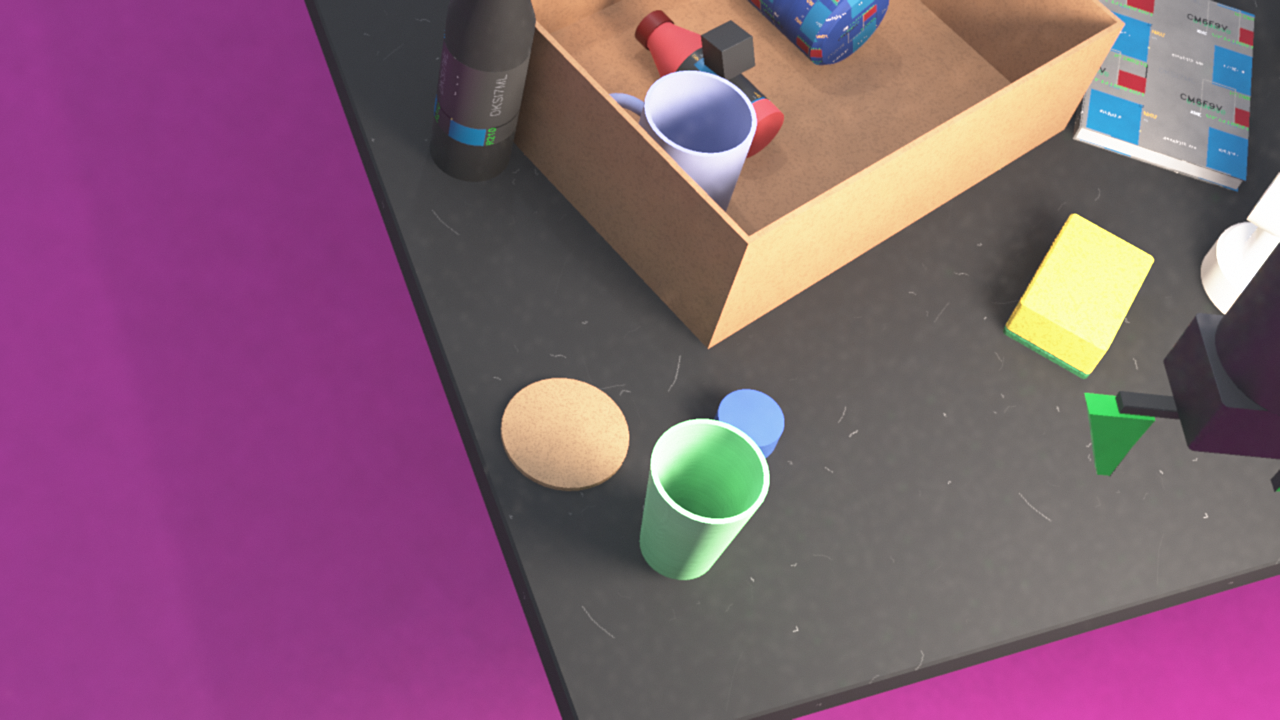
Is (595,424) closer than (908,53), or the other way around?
(595,424)

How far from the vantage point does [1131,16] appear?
146.8cm

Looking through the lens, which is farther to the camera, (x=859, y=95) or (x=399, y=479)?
(x=399, y=479)

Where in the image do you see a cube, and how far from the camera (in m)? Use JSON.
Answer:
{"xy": [728, 50], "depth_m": 1.256}

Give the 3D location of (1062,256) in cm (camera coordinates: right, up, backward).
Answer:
(31.2, 7.6, -125.9)

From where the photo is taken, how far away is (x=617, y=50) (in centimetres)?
134.5

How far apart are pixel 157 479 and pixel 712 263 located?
0.858 m

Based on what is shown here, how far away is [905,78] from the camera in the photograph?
4.556ft

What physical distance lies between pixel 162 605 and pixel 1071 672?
0.961 meters

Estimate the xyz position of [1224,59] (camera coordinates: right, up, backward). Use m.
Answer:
(0.500, 0.257, -1.459)

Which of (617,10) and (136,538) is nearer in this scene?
(617,10)

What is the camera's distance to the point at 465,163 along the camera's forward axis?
4.031 ft

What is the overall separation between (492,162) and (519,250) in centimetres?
7.0

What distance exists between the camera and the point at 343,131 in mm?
2088

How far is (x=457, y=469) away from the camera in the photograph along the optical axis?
72.83 inches

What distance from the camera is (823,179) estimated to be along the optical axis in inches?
51.51

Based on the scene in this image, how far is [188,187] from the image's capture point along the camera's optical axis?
199.6 cm

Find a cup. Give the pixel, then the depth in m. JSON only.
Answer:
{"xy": [704, 487], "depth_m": 1.093}

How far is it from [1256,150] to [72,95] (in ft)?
4.433
